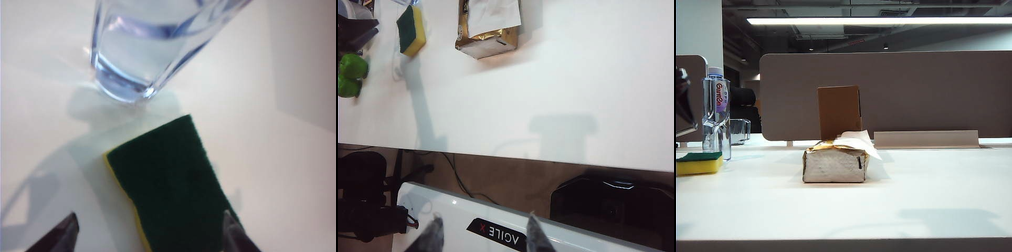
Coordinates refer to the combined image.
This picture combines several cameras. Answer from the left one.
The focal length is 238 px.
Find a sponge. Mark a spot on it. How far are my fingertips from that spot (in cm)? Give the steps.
Where the fingertips would meet: at (149, 222), depth: about 9.5 cm
Sponge: at (171, 186), depth: about 16.9 cm
Ahead = object depth - fingertip depth = 16.9 - 9.5 = 7.4 cm
Right of the fingertips: about 0.8 cm
Down from the fingertips: about 0.4 cm
Distance = sqrt(ahead^2 + right^2 + down^2) = sqrt(7.4^2 + 0.8^2 + 0.4^2) = 7.5 cm
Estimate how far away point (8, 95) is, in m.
0.164
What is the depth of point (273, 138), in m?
0.242
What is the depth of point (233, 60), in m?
0.238
